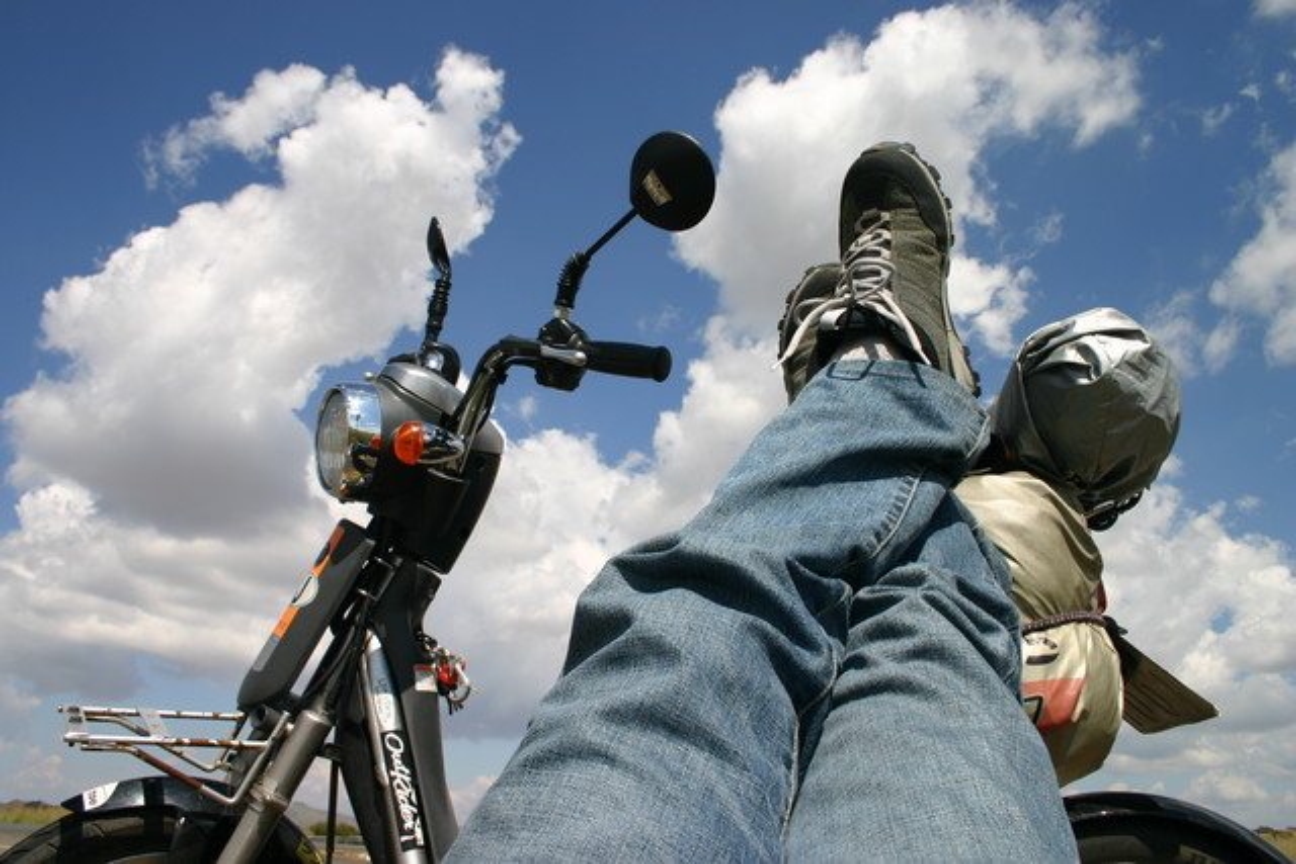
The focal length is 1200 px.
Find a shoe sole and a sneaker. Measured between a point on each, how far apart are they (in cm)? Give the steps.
Shoe sole: pixel (926, 209), depth: about 124.7 cm
Sneaker: pixel (881, 272), depth: about 107.8 cm
Difference across the image: about 11.8 cm
Depth difference = 124.7 - 107.8 = 16.9 cm
Total distance = sqrt(difference across the image^2 + depth difference^2) = sqrt(11.8^2 + 16.9^2) = 20.6 cm
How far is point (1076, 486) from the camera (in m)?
1.219
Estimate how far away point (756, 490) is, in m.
0.761
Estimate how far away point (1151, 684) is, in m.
1.265
